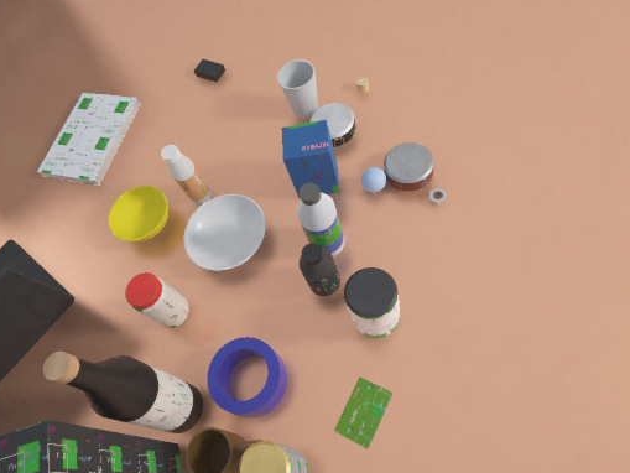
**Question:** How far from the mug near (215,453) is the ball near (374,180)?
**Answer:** Taking depth into account, the ball near (374,180) and the mug near (215,453) are 50 centimetres apart.

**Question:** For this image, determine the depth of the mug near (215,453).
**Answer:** The mug near (215,453) is at a depth of 71 centimetres.

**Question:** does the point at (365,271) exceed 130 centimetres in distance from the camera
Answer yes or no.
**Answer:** No

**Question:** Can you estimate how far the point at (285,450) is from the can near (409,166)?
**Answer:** From the can near (409,166) to the point at (285,450) it is 49 centimetres.

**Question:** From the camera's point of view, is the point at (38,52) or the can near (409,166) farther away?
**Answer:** Of the can near (409,166) and the point at (38,52), the one with the larger depth is the point at (38,52).

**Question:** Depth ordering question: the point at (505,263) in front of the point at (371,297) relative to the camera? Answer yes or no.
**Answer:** No

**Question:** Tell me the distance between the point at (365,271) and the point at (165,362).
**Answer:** Measured point to point, the point at (365,271) and the point at (165,362) are 37 centimetres apart.

